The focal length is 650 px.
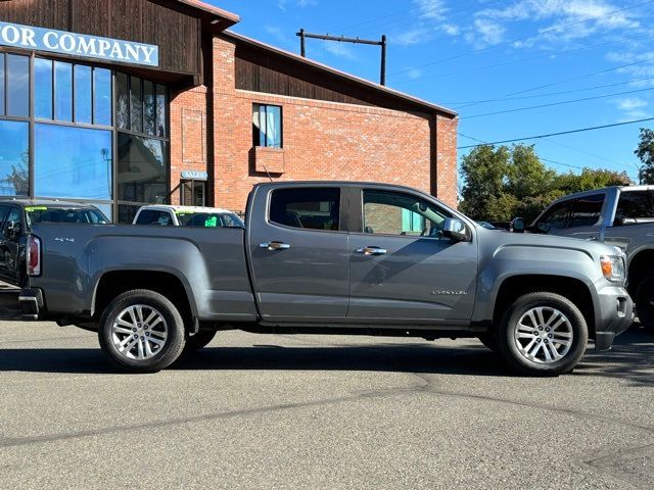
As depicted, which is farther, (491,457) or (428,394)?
(428,394)

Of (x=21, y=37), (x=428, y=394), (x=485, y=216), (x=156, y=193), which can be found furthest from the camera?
(x=485, y=216)

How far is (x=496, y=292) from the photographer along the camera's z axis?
21.4ft

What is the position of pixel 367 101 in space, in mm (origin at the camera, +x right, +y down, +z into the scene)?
(1722, -6124, 27781)

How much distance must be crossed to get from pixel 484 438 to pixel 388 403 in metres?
1.09

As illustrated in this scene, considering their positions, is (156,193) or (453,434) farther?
(156,193)

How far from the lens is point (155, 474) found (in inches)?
153

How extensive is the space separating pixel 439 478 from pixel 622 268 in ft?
13.3

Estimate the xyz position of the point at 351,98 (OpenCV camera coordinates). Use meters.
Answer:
(1.01, -6.15, 27.31)

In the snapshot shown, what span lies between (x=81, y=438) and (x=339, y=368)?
10.2ft

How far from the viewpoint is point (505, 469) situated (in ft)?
13.1

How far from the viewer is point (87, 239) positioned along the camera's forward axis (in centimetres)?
667

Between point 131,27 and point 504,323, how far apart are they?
17.9 metres

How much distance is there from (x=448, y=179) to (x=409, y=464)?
2618cm

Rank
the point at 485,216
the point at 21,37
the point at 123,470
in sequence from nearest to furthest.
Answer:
the point at 123,470 → the point at 21,37 → the point at 485,216

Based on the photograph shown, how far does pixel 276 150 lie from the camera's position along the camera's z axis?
25125mm

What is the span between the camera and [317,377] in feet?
21.5

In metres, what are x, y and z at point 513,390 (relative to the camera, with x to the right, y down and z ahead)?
(1.72, 1.34, 6.01)

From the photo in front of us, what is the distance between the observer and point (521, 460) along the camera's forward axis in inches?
163

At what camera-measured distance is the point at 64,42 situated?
64.1 ft

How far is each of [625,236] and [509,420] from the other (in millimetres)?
5435

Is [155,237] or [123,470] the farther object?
[155,237]

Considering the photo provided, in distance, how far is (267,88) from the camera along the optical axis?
25.2 m
